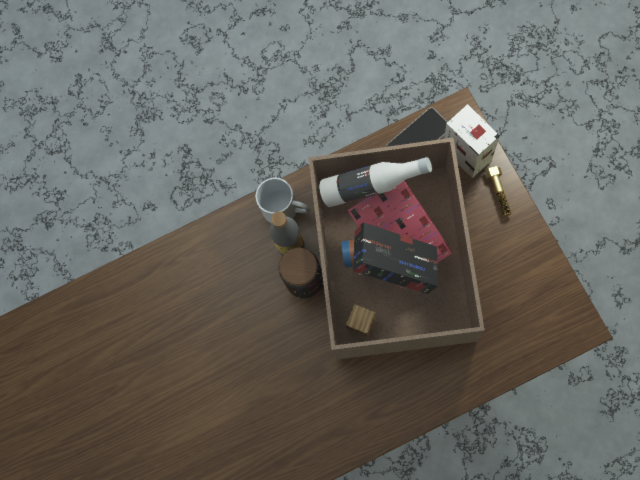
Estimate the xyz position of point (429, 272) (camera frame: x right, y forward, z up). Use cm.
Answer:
(21.7, 182.2, -6.4)

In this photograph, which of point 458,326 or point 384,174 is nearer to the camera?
point 384,174

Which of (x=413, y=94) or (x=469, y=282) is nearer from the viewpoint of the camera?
(x=469, y=282)

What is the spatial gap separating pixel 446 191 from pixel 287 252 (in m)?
0.399

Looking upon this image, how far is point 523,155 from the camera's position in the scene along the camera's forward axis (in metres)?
2.732

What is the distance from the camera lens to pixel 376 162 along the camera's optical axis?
195.3cm

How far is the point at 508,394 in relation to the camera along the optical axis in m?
2.571

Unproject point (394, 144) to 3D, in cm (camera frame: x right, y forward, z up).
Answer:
(16.7, 205.8, 21.4)

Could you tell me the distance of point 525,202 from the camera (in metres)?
2.011

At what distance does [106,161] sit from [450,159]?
4.285ft

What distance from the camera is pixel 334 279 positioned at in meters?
2.001

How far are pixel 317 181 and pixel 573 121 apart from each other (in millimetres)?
1091

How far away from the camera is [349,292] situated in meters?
1.991

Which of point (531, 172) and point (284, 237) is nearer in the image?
point (284, 237)

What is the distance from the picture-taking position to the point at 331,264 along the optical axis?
6.592 ft

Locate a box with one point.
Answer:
(472, 140)

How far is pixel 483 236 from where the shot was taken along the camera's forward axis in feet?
6.564

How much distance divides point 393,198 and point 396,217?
0.040m
